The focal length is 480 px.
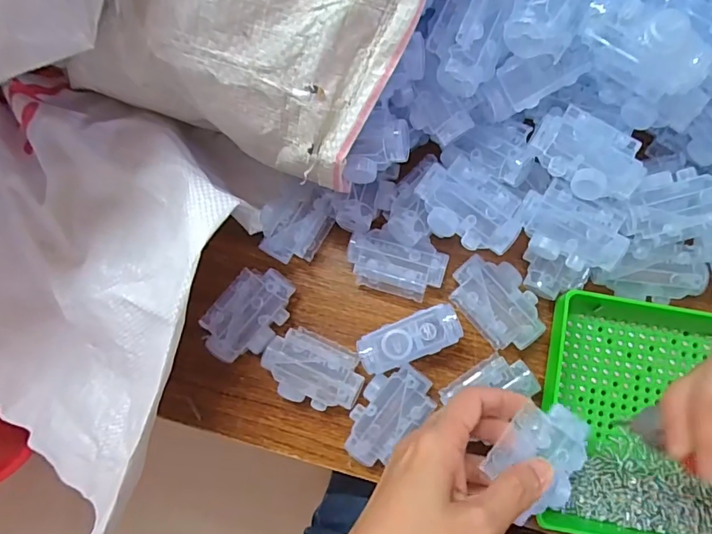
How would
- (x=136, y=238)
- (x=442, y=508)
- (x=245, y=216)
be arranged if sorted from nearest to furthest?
(x=442, y=508)
(x=136, y=238)
(x=245, y=216)

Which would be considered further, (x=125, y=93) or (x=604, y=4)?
(x=125, y=93)

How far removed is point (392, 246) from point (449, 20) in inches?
5.68

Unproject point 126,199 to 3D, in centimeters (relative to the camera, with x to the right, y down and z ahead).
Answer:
(-13.7, -4.1, 30.4)

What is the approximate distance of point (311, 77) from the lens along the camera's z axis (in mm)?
250

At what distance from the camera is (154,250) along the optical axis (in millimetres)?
288

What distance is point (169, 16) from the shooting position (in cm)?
24.6

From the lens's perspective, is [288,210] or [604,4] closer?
[604,4]

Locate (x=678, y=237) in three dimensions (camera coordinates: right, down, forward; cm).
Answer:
(20.2, -1.8, 28.5)

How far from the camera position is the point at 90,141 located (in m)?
0.309

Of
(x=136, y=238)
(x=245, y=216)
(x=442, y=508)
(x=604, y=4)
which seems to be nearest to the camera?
(x=442, y=508)

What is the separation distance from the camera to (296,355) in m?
0.336

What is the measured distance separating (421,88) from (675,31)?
0.134 metres

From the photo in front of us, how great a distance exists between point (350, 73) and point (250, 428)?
0.253 m

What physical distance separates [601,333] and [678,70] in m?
0.170

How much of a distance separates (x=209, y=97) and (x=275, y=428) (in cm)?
22.8

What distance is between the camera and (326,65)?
0.248 m

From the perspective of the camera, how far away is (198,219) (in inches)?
10.67

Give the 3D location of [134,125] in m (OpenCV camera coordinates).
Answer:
(-0.137, -0.089, 0.315)

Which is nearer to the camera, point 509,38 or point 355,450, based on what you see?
point 509,38

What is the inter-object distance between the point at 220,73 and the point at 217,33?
0.062 feet

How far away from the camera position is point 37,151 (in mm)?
320

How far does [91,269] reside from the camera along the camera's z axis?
30.7 centimetres
